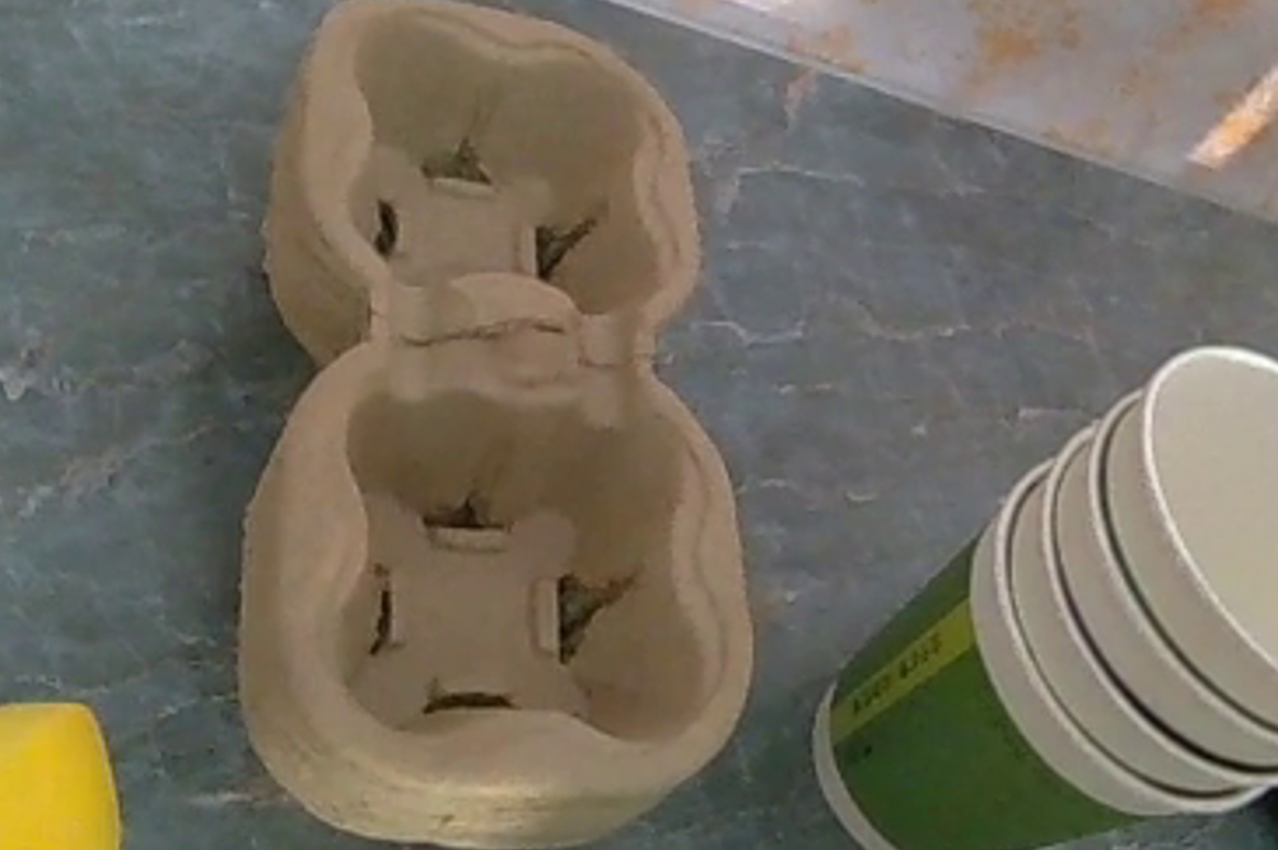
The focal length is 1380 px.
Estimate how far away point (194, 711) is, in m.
0.32
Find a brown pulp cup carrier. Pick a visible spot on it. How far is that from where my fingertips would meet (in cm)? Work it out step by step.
Where the fingertips would meet: at (732, 767), depth ≈ 9.4 cm
Brown pulp cup carrier: at (495, 585), depth ≈ 33.4 cm
Ahead = object depth − fingertip depth = 33.4 − 9.4 = 24.0 cm
Right of the fingertips ≈ -5.4 cm
Down from the fingertips ≈ 4.5 cm
Distance = √(ahead² + right² + down²) = √(24.0² + (-5.4)² + 4.5²) = 25.0 cm
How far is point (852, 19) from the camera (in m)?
0.60
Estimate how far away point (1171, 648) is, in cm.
27.4
